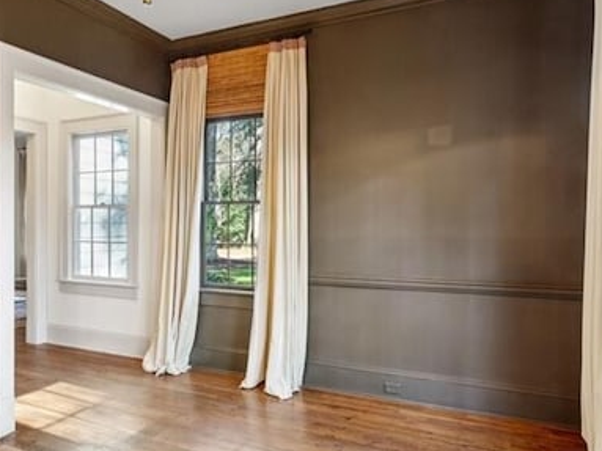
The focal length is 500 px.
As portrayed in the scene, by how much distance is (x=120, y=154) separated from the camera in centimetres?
520

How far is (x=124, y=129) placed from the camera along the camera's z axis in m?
5.13

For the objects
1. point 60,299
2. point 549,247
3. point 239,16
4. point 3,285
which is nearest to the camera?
point 3,285

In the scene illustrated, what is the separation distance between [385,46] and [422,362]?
2.38m

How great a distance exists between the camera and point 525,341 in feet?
11.7

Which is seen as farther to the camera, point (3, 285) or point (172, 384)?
point (172, 384)

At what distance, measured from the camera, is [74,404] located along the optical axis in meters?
3.48

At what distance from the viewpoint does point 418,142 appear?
3830 mm

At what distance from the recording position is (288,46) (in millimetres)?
4101

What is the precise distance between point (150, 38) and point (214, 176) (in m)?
1.34

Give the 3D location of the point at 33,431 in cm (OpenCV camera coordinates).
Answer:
(-170, 131, 300)

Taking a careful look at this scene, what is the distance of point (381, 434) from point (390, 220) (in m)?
1.52

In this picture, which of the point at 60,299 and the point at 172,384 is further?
the point at 60,299

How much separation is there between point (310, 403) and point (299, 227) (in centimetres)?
134

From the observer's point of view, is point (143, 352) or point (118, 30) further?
point (143, 352)

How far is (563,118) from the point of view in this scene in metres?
3.48

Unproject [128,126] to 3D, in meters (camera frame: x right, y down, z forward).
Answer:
(-1.81, -1.03, 5.08)

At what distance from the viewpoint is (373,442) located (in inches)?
122

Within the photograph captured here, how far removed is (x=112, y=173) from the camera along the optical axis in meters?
5.23

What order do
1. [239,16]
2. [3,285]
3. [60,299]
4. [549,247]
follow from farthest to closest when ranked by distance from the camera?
[60,299], [239,16], [549,247], [3,285]

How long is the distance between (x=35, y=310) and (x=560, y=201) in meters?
5.09

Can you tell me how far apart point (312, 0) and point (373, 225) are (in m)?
1.78

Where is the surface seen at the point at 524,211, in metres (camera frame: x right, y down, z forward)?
(1.47, -0.09, 3.56)
